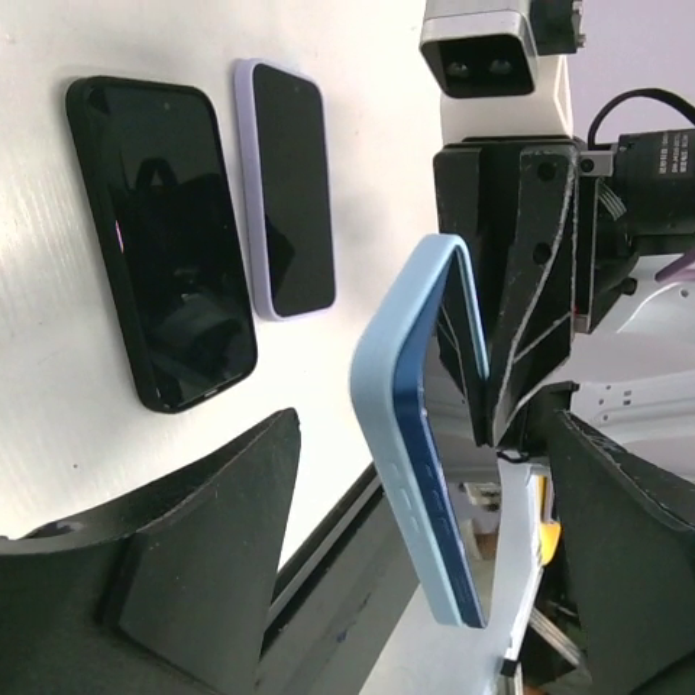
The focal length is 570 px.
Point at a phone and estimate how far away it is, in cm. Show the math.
Pixel: (146, 136)
Edge pixels: (132, 80), (211, 394)
Apparent span = √((211 - 132)² + (394 - 80)²) = 324 px
Real span ≈ 14.9 cm
Depth = focal length × real span / apparent span = 570 × 14.9 / 324 = 26.2 cm
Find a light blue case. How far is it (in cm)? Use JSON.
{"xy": [385, 336], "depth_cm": 13.8}
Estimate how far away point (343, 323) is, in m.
0.431
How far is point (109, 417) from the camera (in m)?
0.251
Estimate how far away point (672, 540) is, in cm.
7.3
